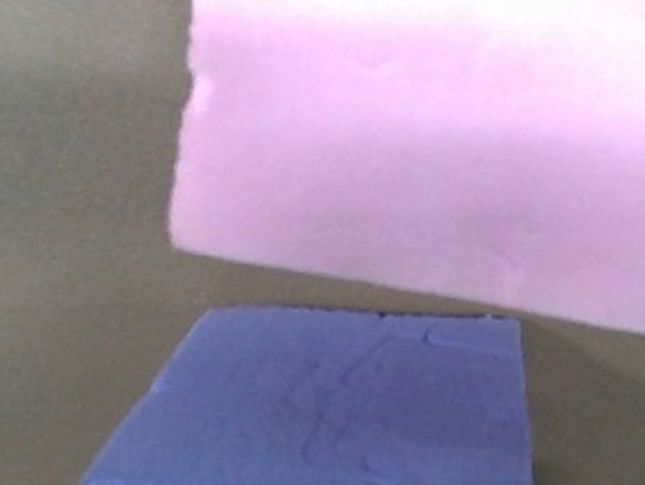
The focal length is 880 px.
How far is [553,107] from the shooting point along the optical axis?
0.309ft

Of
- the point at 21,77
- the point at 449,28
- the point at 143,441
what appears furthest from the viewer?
the point at 21,77

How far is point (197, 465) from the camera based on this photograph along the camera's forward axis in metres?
0.118

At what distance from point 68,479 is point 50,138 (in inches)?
2.78

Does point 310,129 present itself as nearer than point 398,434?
Yes

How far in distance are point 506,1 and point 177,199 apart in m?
0.043

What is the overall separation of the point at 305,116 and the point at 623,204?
37 mm

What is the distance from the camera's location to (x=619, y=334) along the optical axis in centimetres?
16.2

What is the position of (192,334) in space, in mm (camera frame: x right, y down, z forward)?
(-23, 16, 158)

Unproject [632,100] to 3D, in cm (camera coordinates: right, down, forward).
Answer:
(3.4, -1.6, 9.3)

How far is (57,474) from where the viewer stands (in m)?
0.184

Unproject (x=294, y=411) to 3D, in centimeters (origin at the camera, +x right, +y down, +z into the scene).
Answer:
(-0.4, 2.5, 13.1)

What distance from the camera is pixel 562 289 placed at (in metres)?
0.100

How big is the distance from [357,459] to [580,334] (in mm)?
64

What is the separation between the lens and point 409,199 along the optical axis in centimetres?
9.9

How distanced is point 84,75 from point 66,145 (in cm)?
1.3

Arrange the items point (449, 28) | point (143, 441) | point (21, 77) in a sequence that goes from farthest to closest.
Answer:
1. point (21, 77)
2. point (143, 441)
3. point (449, 28)

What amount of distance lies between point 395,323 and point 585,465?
4.9cm

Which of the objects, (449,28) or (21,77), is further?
(21,77)

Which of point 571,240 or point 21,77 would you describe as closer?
point 571,240

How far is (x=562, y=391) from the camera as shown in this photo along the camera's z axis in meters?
0.167

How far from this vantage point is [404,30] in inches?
3.70

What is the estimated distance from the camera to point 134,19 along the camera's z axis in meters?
0.156
